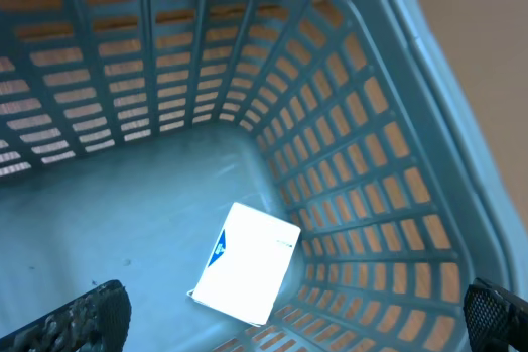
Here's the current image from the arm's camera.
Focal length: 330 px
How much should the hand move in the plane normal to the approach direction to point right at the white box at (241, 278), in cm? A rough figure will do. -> left by 6 / down by 17
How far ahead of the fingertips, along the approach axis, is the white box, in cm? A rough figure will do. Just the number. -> 19
